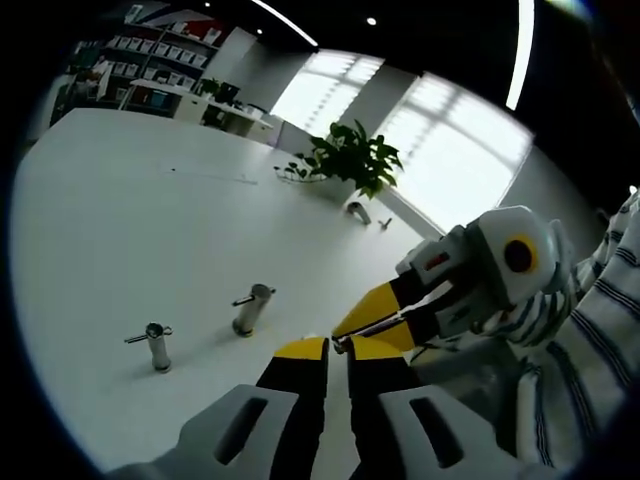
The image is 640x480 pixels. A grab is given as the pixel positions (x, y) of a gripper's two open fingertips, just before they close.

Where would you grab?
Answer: [[242, 290], [255, 332]]

